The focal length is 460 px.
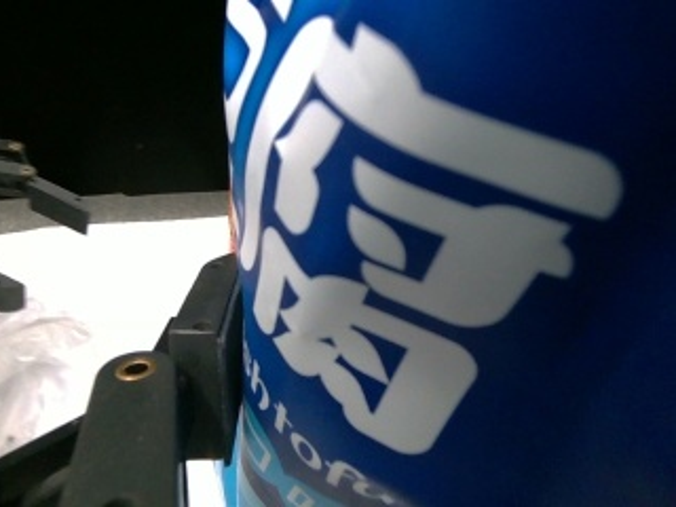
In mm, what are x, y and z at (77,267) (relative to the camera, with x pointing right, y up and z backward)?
(-224, -12, -376)

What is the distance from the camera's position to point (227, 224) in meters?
0.46

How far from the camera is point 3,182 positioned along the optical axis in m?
0.25

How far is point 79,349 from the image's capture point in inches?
12.38

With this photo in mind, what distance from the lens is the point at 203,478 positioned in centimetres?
27.1

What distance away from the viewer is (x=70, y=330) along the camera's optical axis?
12.04 inches

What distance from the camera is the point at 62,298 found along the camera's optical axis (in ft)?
1.14

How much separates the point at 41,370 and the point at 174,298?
11.1 centimetres

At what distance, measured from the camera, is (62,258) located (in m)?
0.38

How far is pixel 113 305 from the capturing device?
1.165 ft

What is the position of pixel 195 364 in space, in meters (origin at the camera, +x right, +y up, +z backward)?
(-0.025, -0.019, -0.077)

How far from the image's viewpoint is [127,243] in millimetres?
409

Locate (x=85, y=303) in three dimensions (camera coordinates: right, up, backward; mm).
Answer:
(-201, -40, -349)
